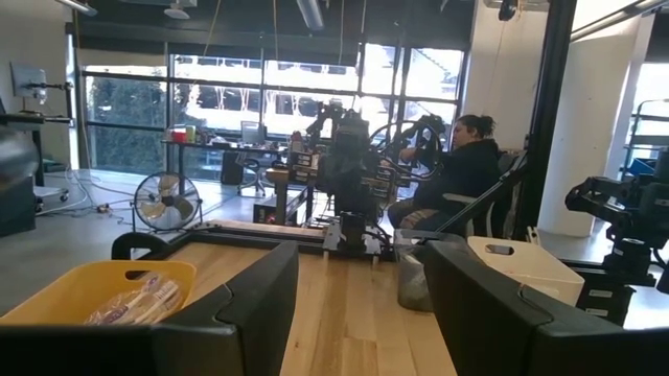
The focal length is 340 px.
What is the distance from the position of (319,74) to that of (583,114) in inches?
123.43

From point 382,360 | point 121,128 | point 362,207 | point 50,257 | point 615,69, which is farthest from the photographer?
point 121,128

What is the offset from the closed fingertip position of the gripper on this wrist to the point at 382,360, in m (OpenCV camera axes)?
(0.046, 0.190, 0.305)

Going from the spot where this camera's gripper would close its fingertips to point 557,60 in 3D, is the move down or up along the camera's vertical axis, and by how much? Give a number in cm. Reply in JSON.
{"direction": "up", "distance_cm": 27.2}

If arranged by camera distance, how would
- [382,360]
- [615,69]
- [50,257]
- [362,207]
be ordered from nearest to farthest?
[382,360], [362,207], [50,257], [615,69]

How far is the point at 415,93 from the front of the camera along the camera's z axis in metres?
4.46

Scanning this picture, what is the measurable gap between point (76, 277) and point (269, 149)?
4.00 m

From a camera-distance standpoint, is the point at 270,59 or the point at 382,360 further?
the point at 270,59

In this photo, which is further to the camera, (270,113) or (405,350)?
(270,113)

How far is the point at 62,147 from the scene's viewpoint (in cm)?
425.4

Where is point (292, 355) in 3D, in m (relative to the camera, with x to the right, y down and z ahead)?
(-0.054, 0.200, 0.410)

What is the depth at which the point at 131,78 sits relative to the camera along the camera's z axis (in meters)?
4.47

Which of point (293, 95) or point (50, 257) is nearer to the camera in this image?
point (50, 257)

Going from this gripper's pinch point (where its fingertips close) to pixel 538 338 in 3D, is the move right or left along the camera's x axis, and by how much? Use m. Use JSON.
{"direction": "right", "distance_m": 0.024}

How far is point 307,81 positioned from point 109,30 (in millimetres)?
2713

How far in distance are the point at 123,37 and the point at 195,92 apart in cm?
118.9

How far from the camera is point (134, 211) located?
309.8cm

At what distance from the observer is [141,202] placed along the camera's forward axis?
3159 mm

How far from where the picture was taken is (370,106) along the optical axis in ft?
14.38

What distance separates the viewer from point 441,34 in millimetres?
4332

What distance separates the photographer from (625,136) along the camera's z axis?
3.67 metres

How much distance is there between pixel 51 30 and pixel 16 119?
1493mm

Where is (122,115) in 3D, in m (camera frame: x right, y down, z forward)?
(-2.897, -1.028, 4.543)

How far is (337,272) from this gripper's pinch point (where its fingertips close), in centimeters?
57.4

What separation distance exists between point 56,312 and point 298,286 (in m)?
0.33

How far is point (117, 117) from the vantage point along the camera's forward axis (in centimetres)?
454.9

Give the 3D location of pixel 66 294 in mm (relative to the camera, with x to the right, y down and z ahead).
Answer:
(-314, 119, 388)
